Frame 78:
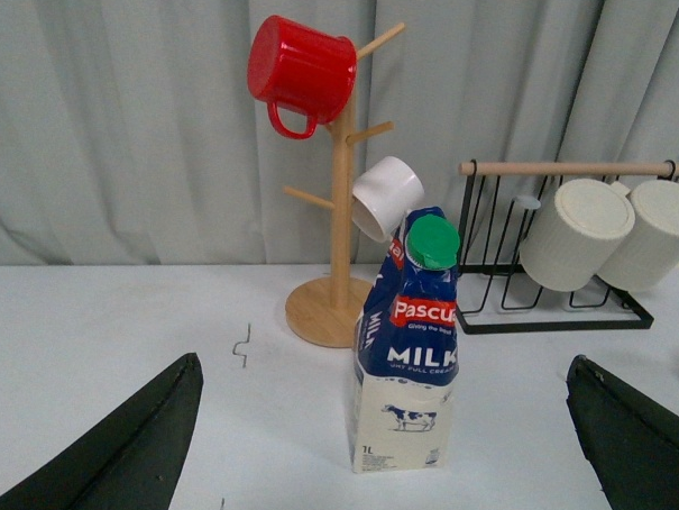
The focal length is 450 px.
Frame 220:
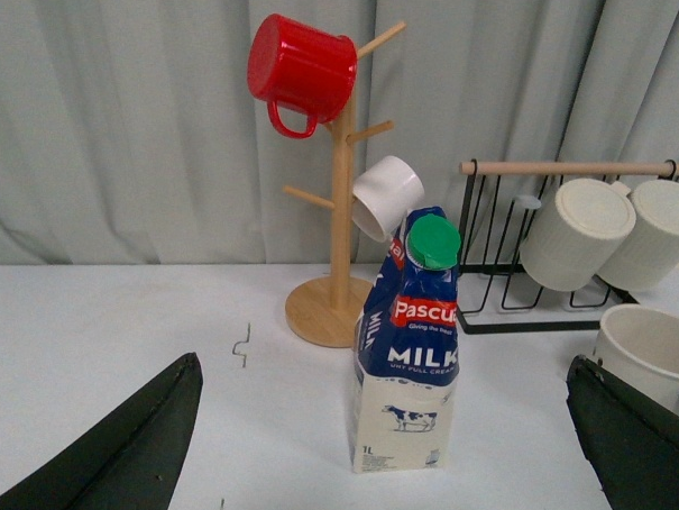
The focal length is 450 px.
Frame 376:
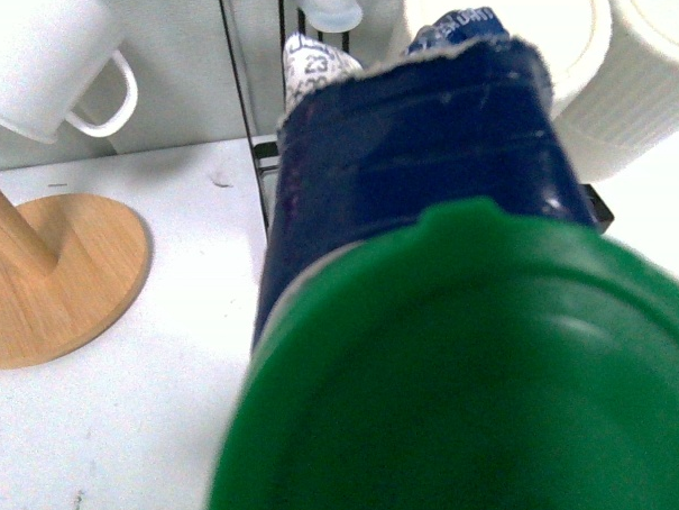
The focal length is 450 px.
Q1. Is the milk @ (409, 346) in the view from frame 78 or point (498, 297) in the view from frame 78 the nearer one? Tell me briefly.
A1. The milk @ (409, 346) in the view from frame 78, I think.

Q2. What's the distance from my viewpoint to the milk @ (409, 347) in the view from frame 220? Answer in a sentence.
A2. It's roughly 274 millimetres from the lens.

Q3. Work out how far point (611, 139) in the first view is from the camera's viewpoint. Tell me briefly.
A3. 535 millimetres or so.

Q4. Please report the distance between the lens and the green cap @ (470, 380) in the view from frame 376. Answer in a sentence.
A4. The green cap @ (470, 380) in the view from frame 376 sits about 99 millimetres away.

